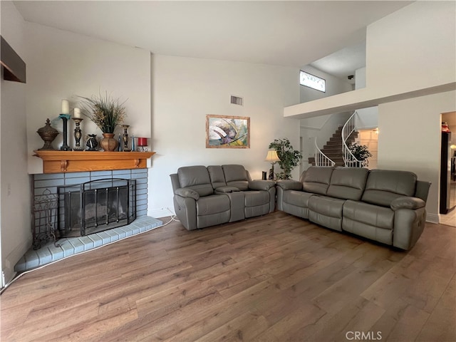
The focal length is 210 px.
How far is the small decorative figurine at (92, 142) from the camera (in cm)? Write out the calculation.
Edges: (92, 134), (92, 150)
Actual size ≈ 25.8 cm
Size in pixels = 150 - 134 = 16 px
Distance from the camera = focal length * actual size / size in pixels = 210 * 25.8 / 16 = 338.6 cm
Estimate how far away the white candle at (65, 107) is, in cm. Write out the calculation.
Edges: (65, 99), (65, 114)
Actual size ≈ 20.9 cm
Size in pixels = 114 - 99 = 15 px
Distance from the camera = focal length * actual size / size in pixels = 210 * 20.9 / 15 = 292.6 cm
